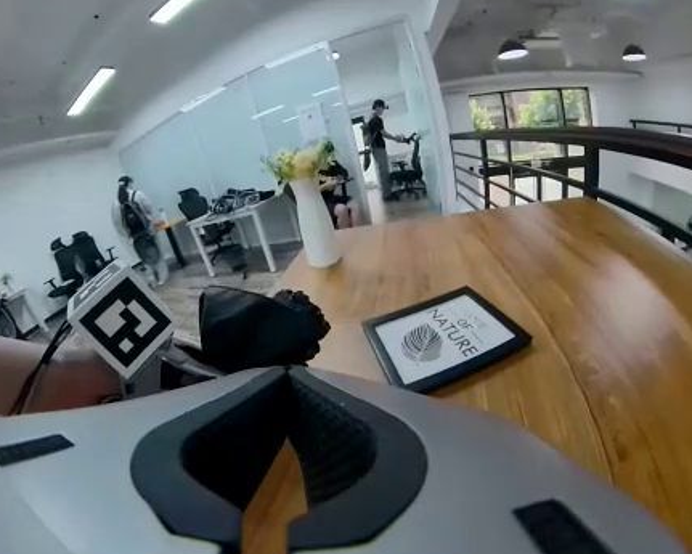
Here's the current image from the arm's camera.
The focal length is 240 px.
Work out how far point (480,312) is from the camera's viewpoint. 38 cm
camera to the umbrella near (257,326) longer than camera to point (411,154)? (Y/N) N
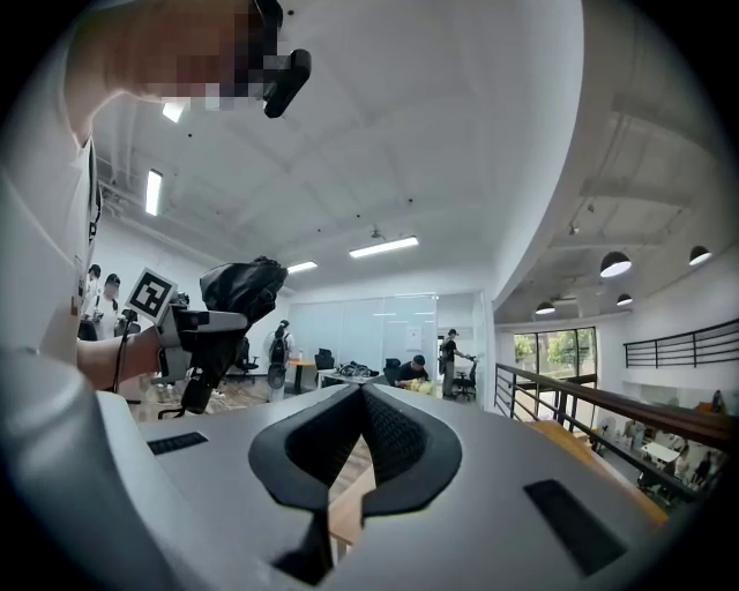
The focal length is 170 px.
Work out how far the ceiling near (439,139) is from the camera's viewpoint. 171 cm
camera to point (314,301) longer than camera to point (265,304)? (Y/N) Y
